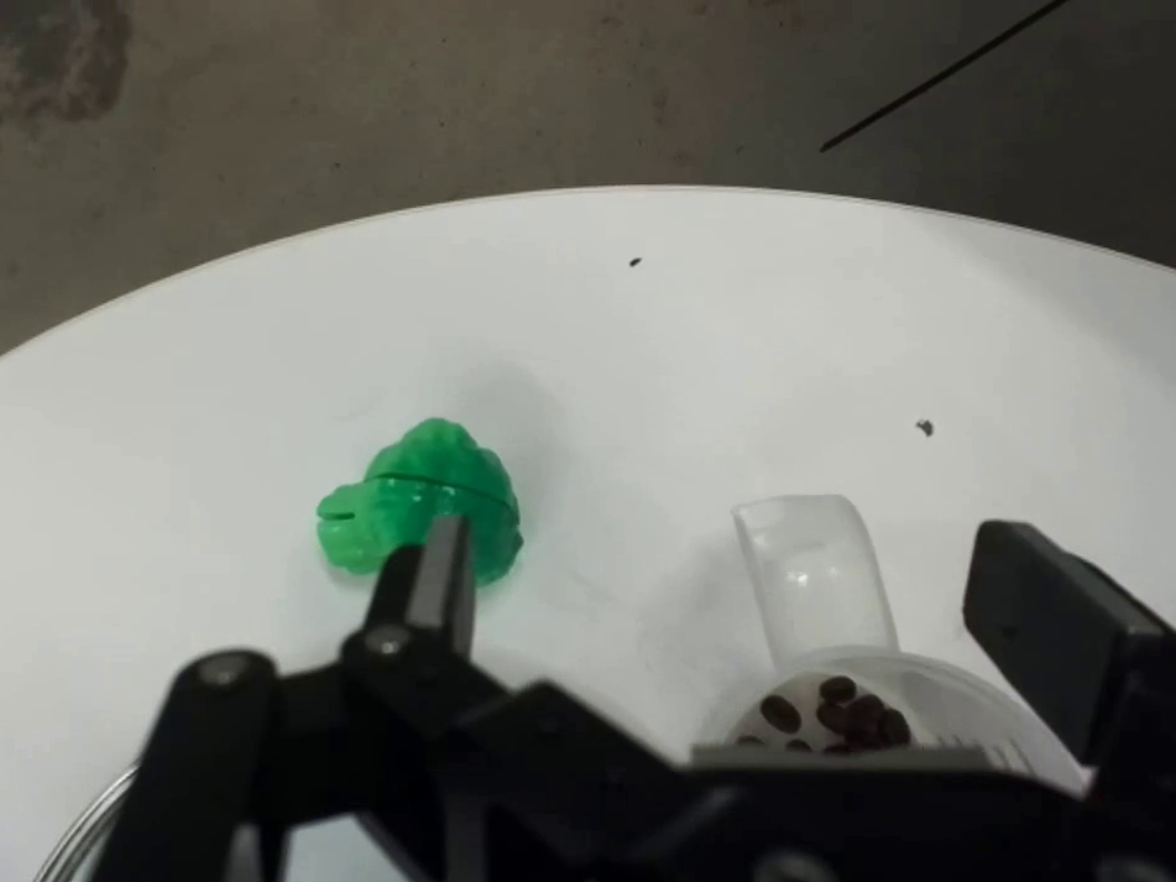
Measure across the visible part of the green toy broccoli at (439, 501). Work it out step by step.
Real size ≈ 6.0 cm
Opposite edges: (331, 492), (518, 508)
Size in pixels = √((518 - 331)² + (508 - 492)²) = 188 px
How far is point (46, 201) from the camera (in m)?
1.187
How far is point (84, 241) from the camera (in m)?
1.164
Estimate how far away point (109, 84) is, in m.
1.203
